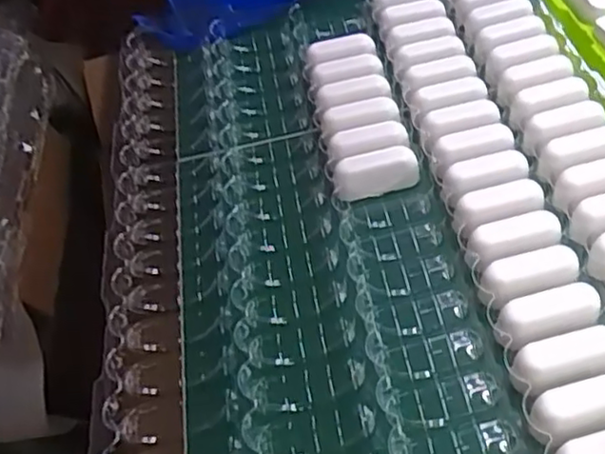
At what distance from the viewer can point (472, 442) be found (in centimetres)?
34.9

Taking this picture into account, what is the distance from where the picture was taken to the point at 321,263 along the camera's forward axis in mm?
451

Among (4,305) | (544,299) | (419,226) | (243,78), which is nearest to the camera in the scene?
(544,299)

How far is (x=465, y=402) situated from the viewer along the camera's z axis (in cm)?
36.6

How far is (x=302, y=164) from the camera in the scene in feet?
1.70

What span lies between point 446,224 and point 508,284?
0.08 metres

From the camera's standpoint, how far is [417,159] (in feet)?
1.56

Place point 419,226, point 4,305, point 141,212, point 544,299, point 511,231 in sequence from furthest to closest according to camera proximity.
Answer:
point 4,305, point 141,212, point 419,226, point 511,231, point 544,299

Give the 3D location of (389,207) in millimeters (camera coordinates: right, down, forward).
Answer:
(66, -14, 477)

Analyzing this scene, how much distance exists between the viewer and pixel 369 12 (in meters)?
0.63

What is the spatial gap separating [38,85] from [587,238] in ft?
3.33

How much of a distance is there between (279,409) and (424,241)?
15.4 cm

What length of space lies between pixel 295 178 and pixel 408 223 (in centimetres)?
10.1

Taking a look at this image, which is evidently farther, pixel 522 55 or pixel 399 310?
pixel 522 55

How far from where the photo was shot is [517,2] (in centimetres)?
56.6

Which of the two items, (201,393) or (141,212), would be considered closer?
(201,393)

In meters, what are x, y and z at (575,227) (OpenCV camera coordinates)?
(0.179, 0.000, 0.402)

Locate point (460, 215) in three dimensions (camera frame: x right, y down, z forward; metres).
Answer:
(0.109, -0.008, 0.430)

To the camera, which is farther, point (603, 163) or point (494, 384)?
point (603, 163)

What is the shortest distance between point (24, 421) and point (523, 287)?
0.88m

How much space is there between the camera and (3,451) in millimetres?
1033

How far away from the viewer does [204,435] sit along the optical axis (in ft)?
1.25

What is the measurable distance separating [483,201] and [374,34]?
24.6 centimetres
